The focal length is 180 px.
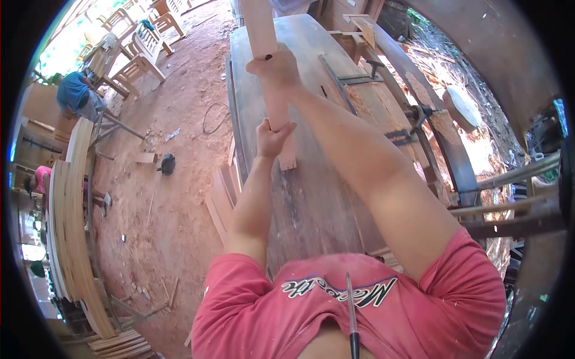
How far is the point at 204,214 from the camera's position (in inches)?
55.89

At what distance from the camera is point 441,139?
76.0 cm

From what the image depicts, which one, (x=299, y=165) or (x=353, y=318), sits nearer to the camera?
(x=353, y=318)

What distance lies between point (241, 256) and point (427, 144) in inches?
38.95

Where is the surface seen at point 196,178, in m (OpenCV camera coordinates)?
(-0.857, -0.028, 1.489)

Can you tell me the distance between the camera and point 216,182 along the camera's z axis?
1.374 m

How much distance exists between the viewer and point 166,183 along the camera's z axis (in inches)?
58.96

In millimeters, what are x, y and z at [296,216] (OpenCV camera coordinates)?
(15, 114, 586)

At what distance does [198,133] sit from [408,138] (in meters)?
1.686

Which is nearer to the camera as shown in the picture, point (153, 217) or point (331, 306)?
point (331, 306)

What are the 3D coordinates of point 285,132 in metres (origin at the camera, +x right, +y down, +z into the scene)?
(-0.018, -0.126, 0.464)

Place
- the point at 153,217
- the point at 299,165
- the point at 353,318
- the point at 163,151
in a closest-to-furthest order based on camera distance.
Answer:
the point at 353,318 → the point at 299,165 → the point at 153,217 → the point at 163,151

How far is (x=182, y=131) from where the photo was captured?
1.591 m

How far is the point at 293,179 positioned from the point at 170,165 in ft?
4.884

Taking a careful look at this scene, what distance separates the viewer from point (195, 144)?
156.4 cm

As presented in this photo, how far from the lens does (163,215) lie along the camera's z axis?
1.426m

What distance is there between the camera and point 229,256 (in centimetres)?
29.9

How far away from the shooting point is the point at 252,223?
0.376 meters

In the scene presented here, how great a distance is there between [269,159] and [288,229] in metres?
0.237

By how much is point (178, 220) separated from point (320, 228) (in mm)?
1435

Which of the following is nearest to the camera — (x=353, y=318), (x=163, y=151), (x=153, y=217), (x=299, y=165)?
(x=353, y=318)

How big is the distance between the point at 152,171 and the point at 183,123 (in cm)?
60.0
